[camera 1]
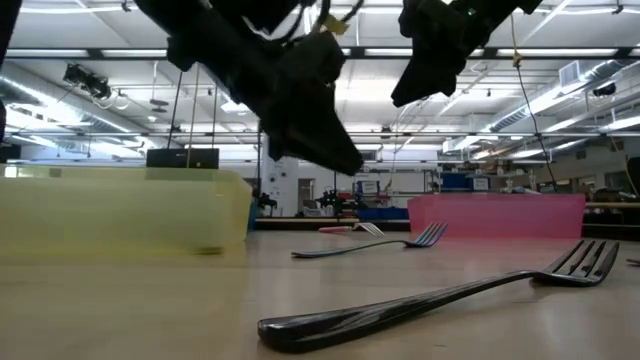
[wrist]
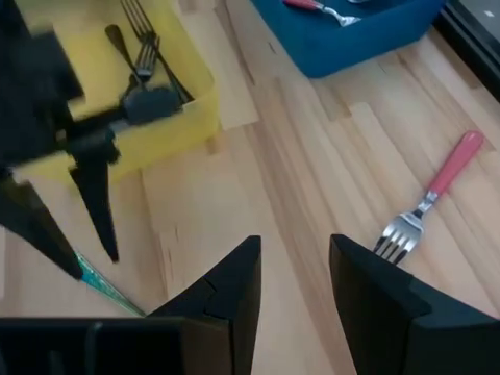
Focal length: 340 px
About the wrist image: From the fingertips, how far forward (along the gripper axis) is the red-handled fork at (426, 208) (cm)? Approximately 18.1 cm
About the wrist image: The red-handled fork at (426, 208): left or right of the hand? Right
